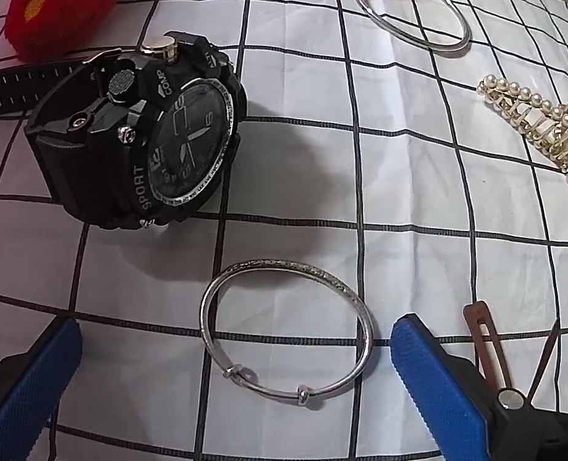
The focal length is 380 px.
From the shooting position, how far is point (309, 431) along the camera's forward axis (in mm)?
105

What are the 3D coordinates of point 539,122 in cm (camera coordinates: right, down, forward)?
(13.4, -5.2, 15.9)

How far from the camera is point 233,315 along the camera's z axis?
0.115 meters

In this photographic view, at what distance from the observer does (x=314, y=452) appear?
10.3cm

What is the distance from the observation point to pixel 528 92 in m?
0.136

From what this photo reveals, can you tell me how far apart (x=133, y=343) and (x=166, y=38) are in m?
0.089

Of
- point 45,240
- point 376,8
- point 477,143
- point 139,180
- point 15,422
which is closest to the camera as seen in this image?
point 15,422

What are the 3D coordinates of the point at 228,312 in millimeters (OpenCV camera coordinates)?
(-17, 26, 115)

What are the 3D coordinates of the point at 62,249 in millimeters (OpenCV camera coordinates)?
(-75, 8, 115)

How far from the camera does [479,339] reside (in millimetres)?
121

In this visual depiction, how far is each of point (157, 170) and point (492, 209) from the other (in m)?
0.128

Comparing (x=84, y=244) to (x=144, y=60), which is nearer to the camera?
(x=144, y=60)

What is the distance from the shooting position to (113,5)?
145 millimetres

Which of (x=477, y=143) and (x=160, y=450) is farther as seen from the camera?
(x=477, y=143)

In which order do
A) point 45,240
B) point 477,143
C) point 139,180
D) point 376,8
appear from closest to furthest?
point 139,180 → point 45,240 → point 477,143 → point 376,8

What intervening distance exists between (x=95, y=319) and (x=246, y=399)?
0.176ft

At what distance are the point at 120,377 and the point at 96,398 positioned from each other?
0.011 metres

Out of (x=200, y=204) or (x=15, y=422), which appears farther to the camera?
(x=200, y=204)

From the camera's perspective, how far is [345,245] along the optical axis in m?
0.127

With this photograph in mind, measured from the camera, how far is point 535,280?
13.3 cm

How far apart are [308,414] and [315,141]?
95 mm

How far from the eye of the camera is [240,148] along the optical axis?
0.444 ft

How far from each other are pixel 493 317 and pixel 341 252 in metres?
0.065
